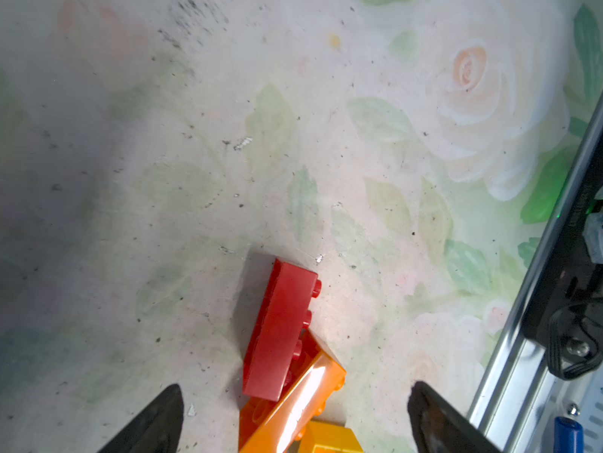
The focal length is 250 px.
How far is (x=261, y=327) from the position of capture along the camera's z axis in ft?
0.392

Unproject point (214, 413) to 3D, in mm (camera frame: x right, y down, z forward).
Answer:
(-53, 105, 144)

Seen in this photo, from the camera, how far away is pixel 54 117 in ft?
0.426

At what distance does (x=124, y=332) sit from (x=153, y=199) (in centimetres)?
7.0

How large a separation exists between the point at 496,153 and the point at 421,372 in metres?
0.156

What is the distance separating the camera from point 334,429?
0.151 metres

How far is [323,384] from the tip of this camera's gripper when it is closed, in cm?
4.2

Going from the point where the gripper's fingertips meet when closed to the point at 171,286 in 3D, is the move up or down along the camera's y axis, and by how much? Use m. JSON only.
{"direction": "up", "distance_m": 0.025}

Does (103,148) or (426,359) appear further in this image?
(426,359)

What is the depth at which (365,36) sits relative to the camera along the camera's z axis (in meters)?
0.168

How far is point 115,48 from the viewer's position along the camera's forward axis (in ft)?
0.449

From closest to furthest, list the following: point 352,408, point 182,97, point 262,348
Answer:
point 262,348 → point 182,97 → point 352,408

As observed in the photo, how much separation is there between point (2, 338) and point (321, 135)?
0.653ft

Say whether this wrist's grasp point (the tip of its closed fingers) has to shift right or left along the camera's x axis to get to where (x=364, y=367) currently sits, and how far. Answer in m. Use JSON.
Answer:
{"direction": "right", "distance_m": 0.045}

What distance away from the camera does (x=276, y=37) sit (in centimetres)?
15.6

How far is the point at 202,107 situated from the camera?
0.146 meters

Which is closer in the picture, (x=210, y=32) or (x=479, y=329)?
(x=210, y=32)

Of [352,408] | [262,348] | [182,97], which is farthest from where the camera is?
[352,408]

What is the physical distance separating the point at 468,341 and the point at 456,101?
0.522 feet

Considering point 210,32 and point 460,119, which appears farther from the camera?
point 460,119

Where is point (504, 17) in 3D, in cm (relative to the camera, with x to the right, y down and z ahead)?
(14.1, -13.4, 19.0)

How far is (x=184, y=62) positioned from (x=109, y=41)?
0.036 meters

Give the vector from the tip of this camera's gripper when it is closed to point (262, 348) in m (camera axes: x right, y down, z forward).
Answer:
(-0.016, -0.002, 0.029)

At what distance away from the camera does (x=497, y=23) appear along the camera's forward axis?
0.189 meters

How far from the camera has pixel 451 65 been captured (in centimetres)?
18.1

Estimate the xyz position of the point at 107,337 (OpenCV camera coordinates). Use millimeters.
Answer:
(-106, 57, 133)

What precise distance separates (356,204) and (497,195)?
0.111 metres
